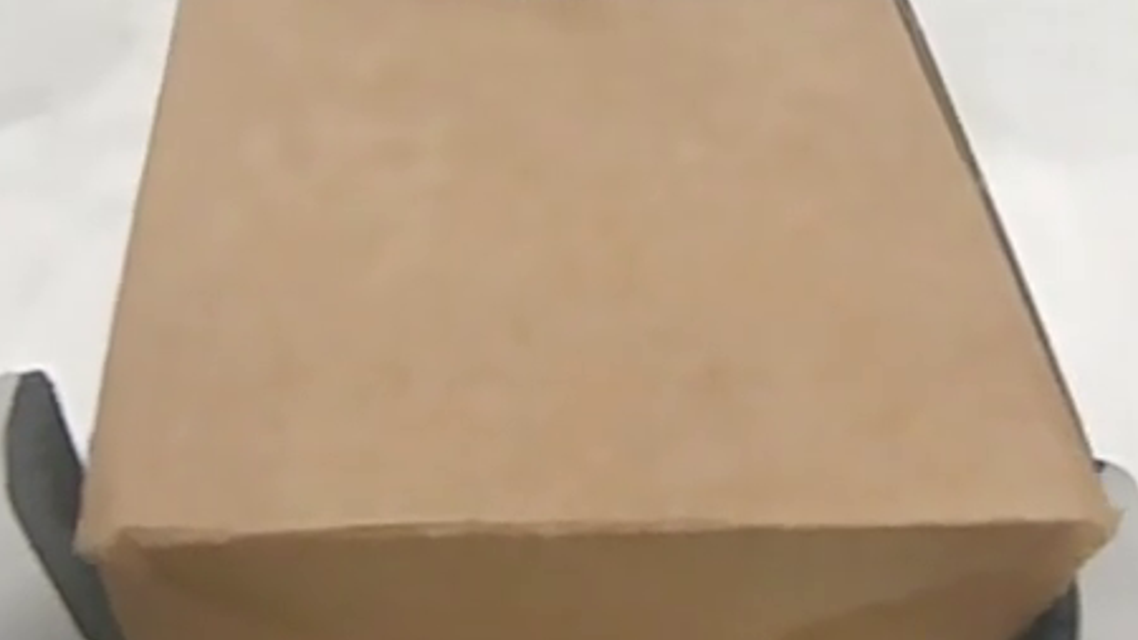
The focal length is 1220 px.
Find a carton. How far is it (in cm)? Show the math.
Pixel: (562, 299)
Edges: (93, 424), (1094, 465)
Apparent size = √((1094 - 93)² + (465 - 424)²) = 1002 px
Actual size ≈ 7.9 cm
Distance from the camera = focal length · actual size / apparent size = 1220 · 7.9 / 1002 = 9.6 cm
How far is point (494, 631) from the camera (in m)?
0.10
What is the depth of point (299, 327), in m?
0.10
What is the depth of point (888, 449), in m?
0.10
